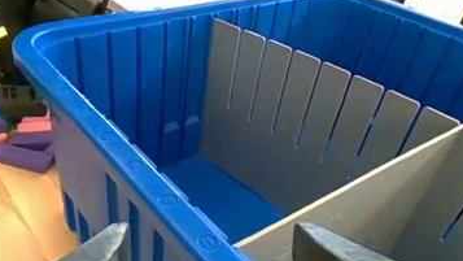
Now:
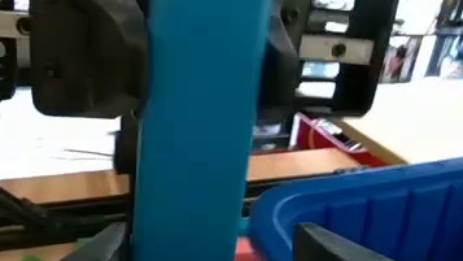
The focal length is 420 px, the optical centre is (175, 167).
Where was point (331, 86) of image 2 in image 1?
out of view
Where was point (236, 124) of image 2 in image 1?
moved
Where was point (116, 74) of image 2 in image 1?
moved
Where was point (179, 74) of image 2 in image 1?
moved
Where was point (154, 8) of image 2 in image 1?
moved
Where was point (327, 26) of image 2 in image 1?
out of view
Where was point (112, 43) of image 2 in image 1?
moved
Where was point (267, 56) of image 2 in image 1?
moved
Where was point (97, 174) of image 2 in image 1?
out of view
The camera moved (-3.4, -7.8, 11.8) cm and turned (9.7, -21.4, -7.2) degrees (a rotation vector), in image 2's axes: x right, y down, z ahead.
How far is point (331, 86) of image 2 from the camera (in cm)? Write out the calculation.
Match in image 1: out of view, so can't triangulate
Estimated depth ≈ 18.6 cm
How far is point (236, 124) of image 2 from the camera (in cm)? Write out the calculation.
Match in image 1: it moved, so can't triangulate
Estimated depth ≈ 9.1 cm
